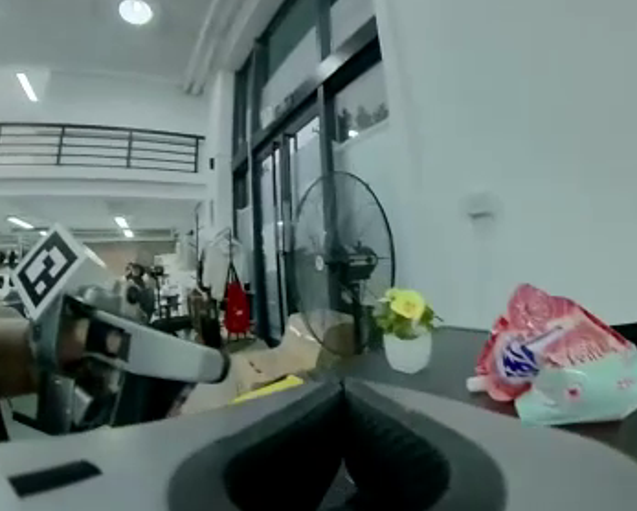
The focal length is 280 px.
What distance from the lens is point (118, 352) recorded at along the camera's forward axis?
17.1 cm

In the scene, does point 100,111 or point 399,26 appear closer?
point 399,26

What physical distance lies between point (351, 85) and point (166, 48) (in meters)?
4.03

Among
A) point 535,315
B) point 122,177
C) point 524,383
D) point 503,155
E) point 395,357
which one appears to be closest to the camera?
point 524,383

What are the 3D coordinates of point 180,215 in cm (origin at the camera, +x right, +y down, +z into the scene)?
(-272.6, -76.5, 519.8)

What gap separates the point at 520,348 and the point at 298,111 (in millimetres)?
2800

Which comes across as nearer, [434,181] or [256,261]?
[434,181]

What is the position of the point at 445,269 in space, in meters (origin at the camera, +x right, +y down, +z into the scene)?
(0.520, 0.059, 1.067)

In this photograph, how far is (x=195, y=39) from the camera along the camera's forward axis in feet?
12.48

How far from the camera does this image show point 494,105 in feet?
2.71

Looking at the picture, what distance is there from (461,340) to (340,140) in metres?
1.96

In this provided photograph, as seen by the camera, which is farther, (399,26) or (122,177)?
(122,177)

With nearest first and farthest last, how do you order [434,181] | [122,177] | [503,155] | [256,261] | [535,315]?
1. [535,315]
2. [503,155]
3. [434,181]
4. [256,261]
5. [122,177]

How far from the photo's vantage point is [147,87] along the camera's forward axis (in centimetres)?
416.7

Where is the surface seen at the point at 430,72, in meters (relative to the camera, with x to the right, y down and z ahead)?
(0.490, -0.824, 1.040)

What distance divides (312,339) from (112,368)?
4.628 feet

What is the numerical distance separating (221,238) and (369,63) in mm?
2572

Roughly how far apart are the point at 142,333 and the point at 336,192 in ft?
6.58

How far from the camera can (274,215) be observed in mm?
2985

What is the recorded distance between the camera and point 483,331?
638 millimetres

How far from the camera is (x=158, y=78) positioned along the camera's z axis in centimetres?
431.7

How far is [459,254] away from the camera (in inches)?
39.79

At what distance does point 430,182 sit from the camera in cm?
110.4
